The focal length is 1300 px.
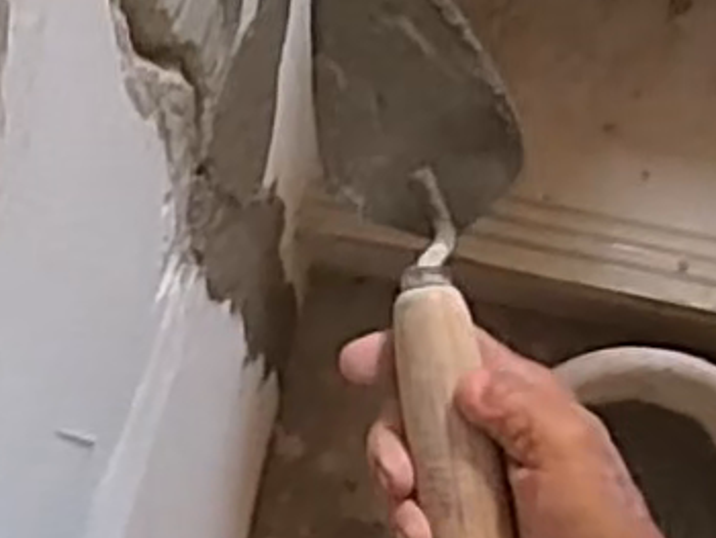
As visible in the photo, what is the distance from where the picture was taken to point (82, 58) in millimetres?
391

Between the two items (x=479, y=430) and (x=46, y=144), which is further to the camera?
(x=479, y=430)

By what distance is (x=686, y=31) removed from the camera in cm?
93.0

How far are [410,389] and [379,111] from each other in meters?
0.118

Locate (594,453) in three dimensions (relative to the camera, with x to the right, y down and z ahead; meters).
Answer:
(0.084, 0.065, 0.461)

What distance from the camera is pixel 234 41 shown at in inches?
23.80

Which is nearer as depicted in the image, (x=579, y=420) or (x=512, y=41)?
(x=579, y=420)

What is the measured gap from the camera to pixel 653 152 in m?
0.932

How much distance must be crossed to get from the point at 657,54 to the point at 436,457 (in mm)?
528

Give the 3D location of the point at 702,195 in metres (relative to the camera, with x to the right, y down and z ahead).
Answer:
(0.247, -0.053, 0.932)

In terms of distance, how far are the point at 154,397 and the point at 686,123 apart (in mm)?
492

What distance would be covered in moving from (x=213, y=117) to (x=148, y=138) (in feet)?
0.342

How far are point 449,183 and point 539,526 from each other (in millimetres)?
143

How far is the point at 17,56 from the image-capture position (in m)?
0.336

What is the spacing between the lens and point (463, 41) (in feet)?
1.665

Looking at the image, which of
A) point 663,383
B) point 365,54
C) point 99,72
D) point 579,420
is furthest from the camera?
point 663,383

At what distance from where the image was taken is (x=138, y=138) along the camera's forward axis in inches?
18.70

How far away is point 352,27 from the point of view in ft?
1.711

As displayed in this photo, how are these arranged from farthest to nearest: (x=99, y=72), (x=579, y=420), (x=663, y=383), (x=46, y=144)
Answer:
(x=663, y=383)
(x=579, y=420)
(x=99, y=72)
(x=46, y=144)

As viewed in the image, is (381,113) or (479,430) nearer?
(479,430)

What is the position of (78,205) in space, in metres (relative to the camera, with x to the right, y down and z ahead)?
(-0.090, -0.020, 0.419)

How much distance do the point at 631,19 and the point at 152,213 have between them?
1.714 feet

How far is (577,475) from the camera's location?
1.489 feet
